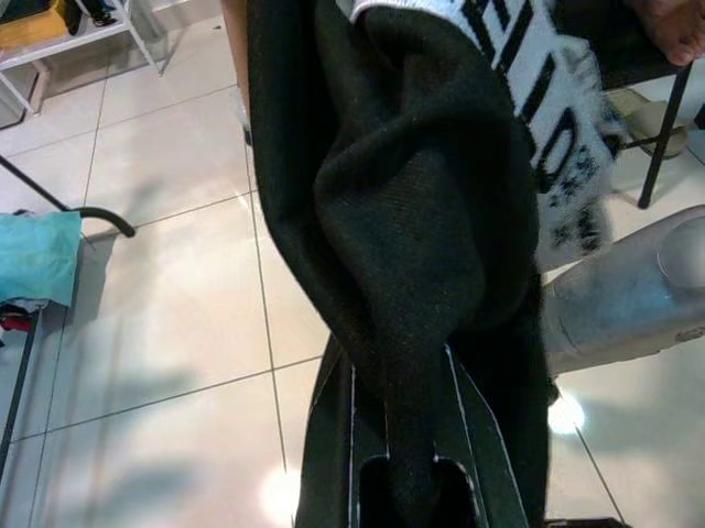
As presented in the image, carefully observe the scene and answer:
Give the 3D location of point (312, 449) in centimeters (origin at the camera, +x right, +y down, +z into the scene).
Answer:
(-0.7, 2.9, 6.8)

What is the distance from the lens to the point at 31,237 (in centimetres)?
107.2

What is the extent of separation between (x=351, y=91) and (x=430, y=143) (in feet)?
0.07

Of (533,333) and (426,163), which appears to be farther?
(533,333)

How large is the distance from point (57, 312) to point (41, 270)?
6.09 inches

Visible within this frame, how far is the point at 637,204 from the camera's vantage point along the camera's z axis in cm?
105.0

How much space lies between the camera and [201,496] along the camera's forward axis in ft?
2.79

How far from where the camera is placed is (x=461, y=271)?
2.78 inches

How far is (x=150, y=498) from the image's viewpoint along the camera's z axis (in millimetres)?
861

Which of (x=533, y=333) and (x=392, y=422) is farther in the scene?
(x=533, y=333)

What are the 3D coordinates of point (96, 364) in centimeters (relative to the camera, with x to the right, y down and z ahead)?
(-61.2, 24.3, 103.7)

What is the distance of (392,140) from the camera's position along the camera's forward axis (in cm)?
7.2

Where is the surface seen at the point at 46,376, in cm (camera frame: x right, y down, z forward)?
(-73.6, 27.4, 104.6)

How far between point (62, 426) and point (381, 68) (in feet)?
3.86

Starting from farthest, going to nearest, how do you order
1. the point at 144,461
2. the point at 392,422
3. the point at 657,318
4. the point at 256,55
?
the point at 144,461 → the point at 657,318 → the point at 256,55 → the point at 392,422

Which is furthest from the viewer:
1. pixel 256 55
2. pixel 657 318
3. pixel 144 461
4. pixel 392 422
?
pixel 144 461

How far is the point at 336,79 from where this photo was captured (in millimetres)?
89

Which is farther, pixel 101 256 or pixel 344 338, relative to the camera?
pixel 101 256

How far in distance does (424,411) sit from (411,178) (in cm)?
3.6

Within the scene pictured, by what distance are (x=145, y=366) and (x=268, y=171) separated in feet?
3.49

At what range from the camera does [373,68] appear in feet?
0.28

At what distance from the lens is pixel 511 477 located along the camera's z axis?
6.3 cm

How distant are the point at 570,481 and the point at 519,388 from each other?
82.5cm
